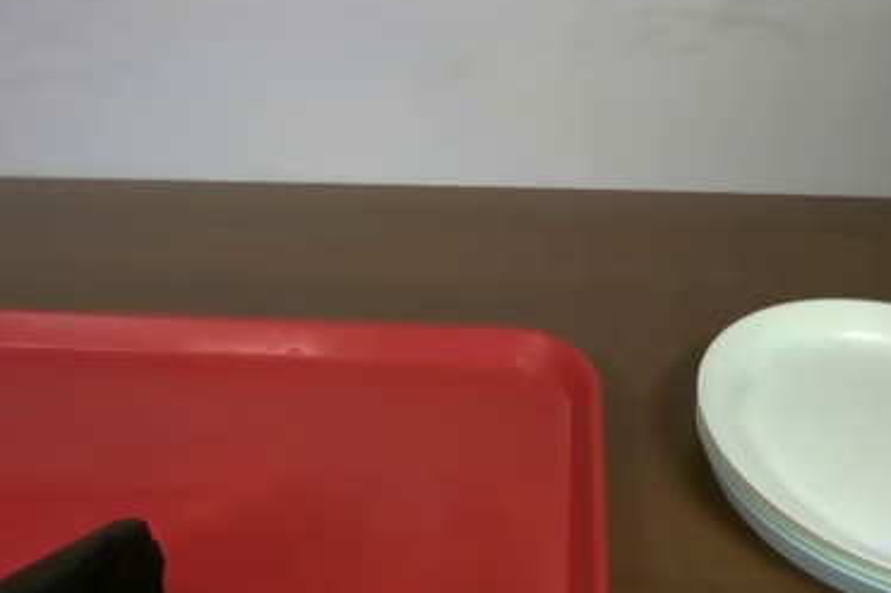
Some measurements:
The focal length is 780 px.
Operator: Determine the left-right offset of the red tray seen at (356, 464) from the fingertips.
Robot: For the red tray seen at (356, 464): 7.8 cm to the left.
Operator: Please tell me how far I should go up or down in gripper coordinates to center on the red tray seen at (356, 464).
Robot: The up/down offset of the red tray seen at (356, 464) from the tool axis, in the end effector's frame, is 14.7 cm down.
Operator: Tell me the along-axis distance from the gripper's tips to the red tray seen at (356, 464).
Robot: Estimated 20.7 cm.
